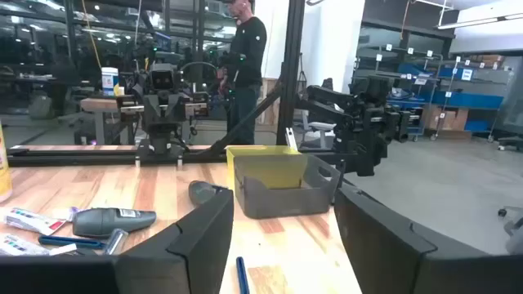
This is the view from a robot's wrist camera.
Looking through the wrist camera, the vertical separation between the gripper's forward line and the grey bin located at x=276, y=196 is 19.3 centimeters down.
